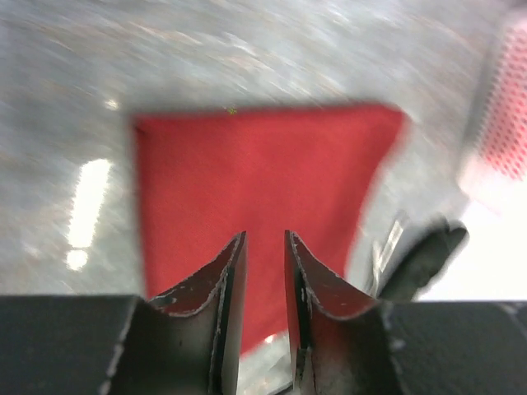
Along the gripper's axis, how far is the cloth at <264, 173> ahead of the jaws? 8.8 cm
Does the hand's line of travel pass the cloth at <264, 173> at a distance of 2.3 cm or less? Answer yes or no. no
